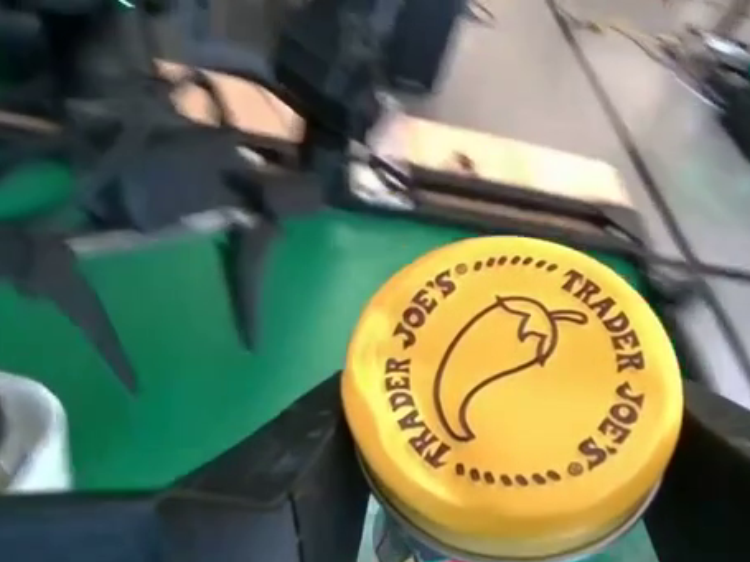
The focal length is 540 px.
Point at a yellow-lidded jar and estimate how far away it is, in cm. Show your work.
Location: (513, 394)
Edges: (458, 242), (572, 556)
Apparent size = √((572 - 458)² + (556 - 242)²) = 334 px
True size ≈ 4.9 cm
Depth = focal length × true size / apparent size = 540 × 4.9 / 334 = 7.9 cm
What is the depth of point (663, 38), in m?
3.816
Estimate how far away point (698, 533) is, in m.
0.074
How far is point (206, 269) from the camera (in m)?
0.435
